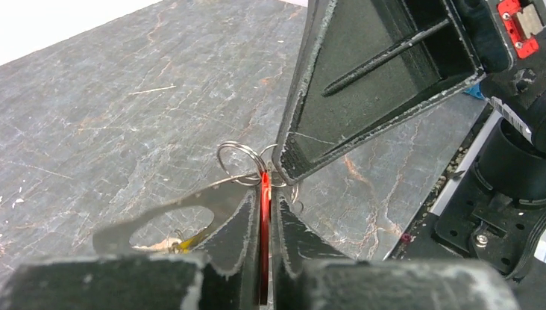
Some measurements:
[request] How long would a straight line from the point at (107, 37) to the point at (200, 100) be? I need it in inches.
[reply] It comes to 13 in.
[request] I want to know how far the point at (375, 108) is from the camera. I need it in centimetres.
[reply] Estimated at 12 cm.
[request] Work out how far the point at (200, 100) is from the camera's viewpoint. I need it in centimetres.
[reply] 45 cm, roughly.
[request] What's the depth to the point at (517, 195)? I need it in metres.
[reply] Depth: 0.28 m.
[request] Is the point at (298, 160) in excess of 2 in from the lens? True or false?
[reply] True.
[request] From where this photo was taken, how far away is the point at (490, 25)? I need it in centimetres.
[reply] Around 10 cm.
